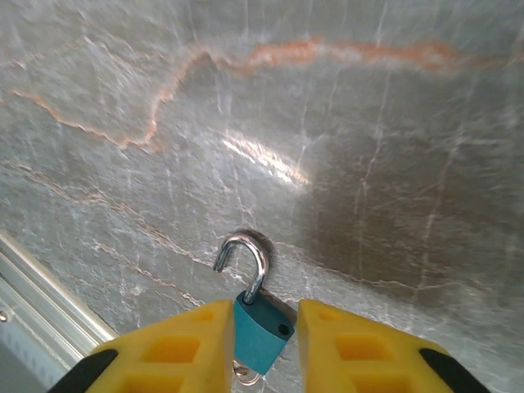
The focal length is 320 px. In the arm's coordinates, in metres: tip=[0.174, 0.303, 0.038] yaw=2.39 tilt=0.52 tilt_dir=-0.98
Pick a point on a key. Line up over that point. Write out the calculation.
Key: pixel (243, 374)
Spot straight below the gripper: (298, 275)
Error right in the image ≈ -0.024 m
Error up in the image ≈ -0.059 m
Image right, in the arm's axes = (cos(yaw), sin(yaw)) = (cos(2.39), sin(2.39)) = (-0.731, 0.683)
Image up, in the arm's axes = (-sin(yaw), cos(yaw)) = (-0.683, -0.731)
Move = error right · image right + error up · image up = -0.024 · (-0.731, 0.683) + (-0.059) · (-0.683, -0.731) = (0.058, 0.027) m
Target = tip + move = (0.174, 0.303) + (0.058, 0.027) = (0.232, 0.330) m
Length of the move = √(0.058² + 0.027²) = 0.064 m
Already lined up (within 0.02 m)? 0.064 ≥ 0.02, so no
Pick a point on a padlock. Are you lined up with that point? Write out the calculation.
Padlock: pixel (260, 336)
Spot straight below the gripper: (298, 275)
Error right in the image ≈ -0.009 m
Error up in the image ≈ -0.022 m
Image right, in the arm's axes = (cos(yaw), sin(yaw)) = (cos(2.39), sin(2.39)) = (-0.731, 0.683)
Image up, in the arm's axes = (-sin(yaw), cos(yaw)) = (-0.683, -0.731)
Move = error right · image right + error up · image up = -0.009 · (-0.731, 0.683) + (-0.022) · (-0.683, -0.731) = (0.022, 0.010) m
Target = tip + move = (0.174, 0.303) + (0.022, 0.010) = (0.196, 0.313) m
Length of the move = √(0.022² + 0.010²) = 0.024 m
Lined up (within 0.02 m)? 0.024 ≥ 0.02, so no
